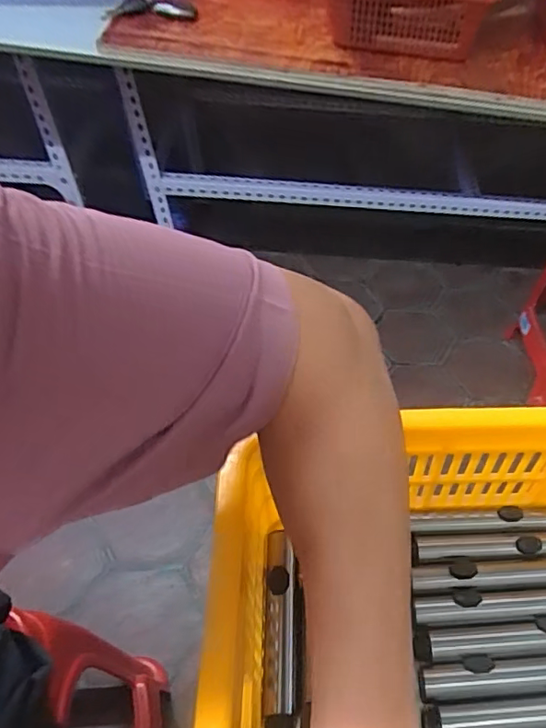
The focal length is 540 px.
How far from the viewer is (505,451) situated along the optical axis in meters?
0.379

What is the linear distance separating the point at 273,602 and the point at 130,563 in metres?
0.758

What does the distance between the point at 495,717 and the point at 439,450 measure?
196 mm

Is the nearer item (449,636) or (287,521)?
(287,521)

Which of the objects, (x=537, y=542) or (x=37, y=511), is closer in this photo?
(x=37, y=511)

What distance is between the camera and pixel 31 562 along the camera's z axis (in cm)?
105.1

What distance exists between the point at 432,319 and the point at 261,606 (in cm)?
121.4

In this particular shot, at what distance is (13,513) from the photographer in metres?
0.239

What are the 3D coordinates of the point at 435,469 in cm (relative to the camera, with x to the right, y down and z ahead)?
(13.1, 8.8, 40.7)

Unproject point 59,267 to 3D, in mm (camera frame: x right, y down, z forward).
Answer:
(-68, -28, 209)

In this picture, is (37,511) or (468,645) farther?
(468,645)

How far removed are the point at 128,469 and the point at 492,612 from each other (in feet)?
0.978

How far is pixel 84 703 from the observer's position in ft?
2.868

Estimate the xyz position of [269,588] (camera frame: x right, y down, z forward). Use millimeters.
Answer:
(-2, 177, 398)

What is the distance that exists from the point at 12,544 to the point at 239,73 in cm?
85.9

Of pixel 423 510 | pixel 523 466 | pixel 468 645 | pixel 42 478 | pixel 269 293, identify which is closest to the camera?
pixel 42 478

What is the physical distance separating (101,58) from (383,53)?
1.434 feet

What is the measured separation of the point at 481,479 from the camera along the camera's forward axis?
0.409 m

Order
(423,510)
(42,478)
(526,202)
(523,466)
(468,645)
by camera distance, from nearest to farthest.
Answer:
(42,478)
(468,645)
(523,466)
(423,510)
(526,202)

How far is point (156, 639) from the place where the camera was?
95.8 cm

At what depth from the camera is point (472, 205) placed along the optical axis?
1.263 meters

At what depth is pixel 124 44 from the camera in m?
0.965

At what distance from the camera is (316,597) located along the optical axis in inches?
8.89
